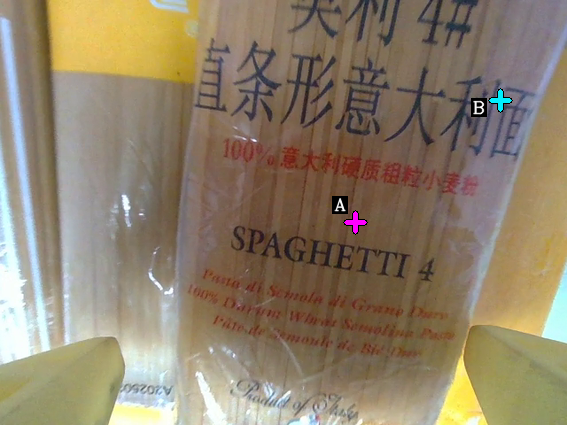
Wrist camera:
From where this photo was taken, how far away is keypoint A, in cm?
7.5
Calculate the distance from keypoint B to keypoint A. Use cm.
3.8
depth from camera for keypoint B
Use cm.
6.9
